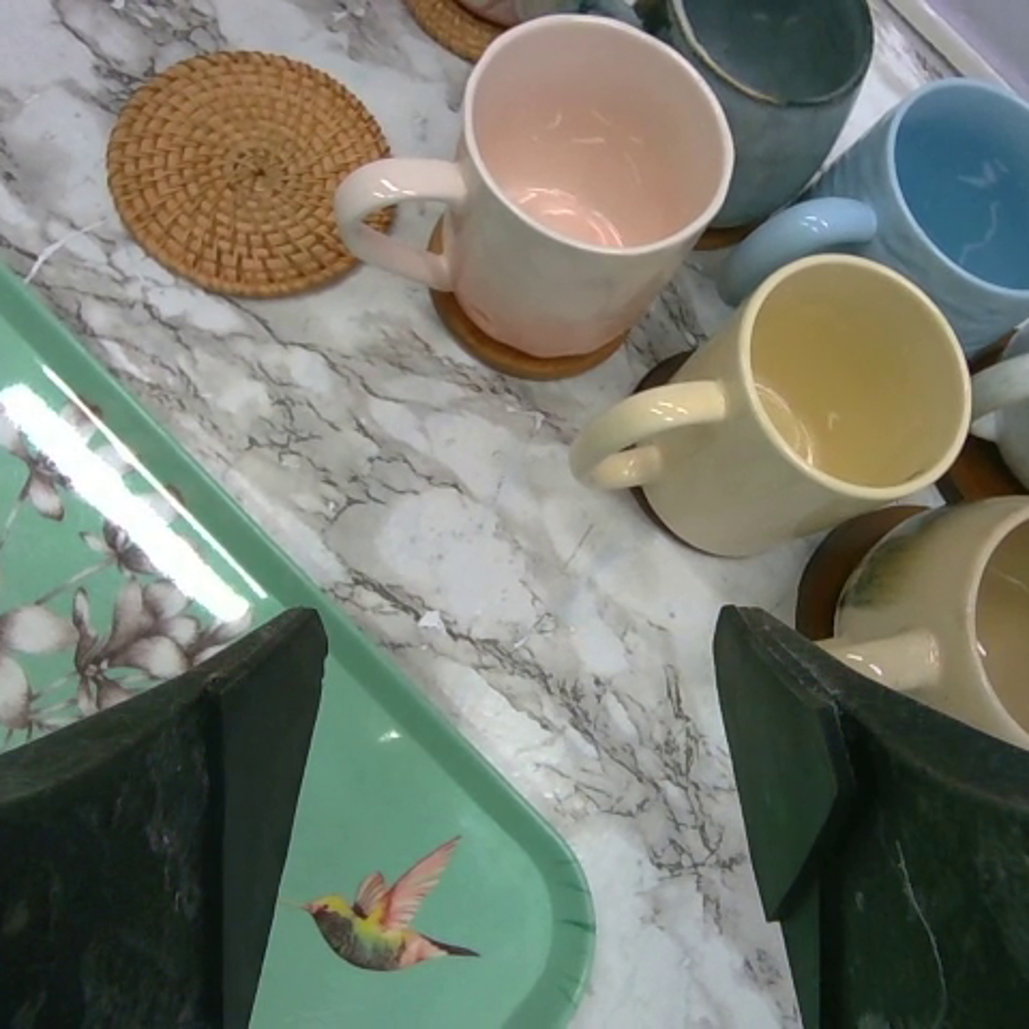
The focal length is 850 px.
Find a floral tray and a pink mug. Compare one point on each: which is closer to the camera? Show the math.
Floral tray: pixel (61, 562), depth ≈ 28.0 cm
Pink mug: pixel (584, 187), depth ≈ 32.5 cm
Depths: 28.0 < 32.5
Closer to the camera: floral tray
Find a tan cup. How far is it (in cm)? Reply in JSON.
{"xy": [1017, 612], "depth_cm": 32.4}
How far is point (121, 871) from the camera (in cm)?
7.8
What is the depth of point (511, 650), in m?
0.316
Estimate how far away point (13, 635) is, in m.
0.272
